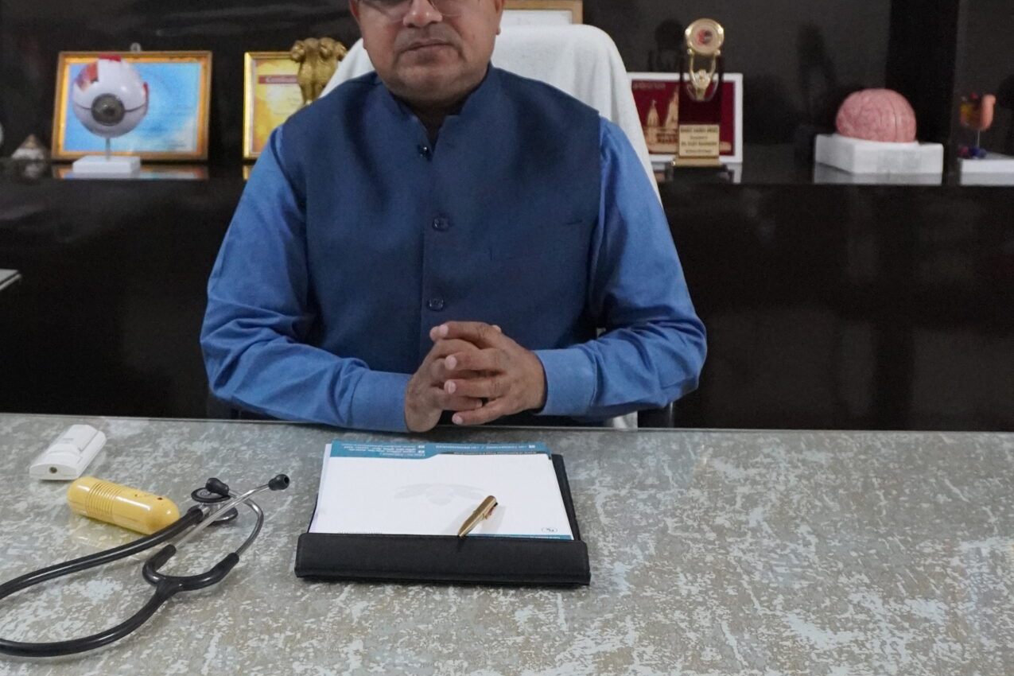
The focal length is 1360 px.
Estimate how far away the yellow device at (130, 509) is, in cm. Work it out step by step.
Endpoints: (68, 491), (175, 522)
True size ≈ 9.3 cm
Size in pixels = √((175 - 68)² + (522 - 491)²) = 111 px
Depth = focal length × true size / size in pixels = 1360 × 9.3 / 111 = 113.9 cm
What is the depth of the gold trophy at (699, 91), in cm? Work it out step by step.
Endpoints: (704, 18), (698, 165)
True size ≈ 29.1 cm
Size in pixels = √((704 - 698)² + (165 - 18)²) = 147 px
Depth = focal length × true size / size in pixels = 1360 × 29.1 / 147 = 269.2 cm
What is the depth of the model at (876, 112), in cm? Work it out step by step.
Endpoints: (836, 115), (916, 119)
True size ≈ 15.5 cm
Size in pixels = √((916 - 836)² + (119 - 115)²) = 80 px
Depth = focal length × true size / size in pixels = 1360 × 15.5 / 80 = 263.5 cm
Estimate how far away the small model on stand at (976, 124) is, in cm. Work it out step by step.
Endpoints: (978, 93), (973, 158)
True size ≈ 12.2 cm
Size in pixels = √((978 - 973)² + (158 - 93)²) = 65 px
Depth = focal length × true size / size in pixels = 1360 × 12.2 / 65 = 255.3 cm
